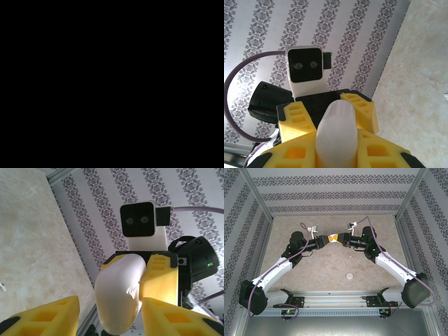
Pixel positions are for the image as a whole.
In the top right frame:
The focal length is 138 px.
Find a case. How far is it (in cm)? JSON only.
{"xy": [336, 136], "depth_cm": 6.3}
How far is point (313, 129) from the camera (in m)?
0.10
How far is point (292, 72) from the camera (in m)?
0.16
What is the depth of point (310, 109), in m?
0.17
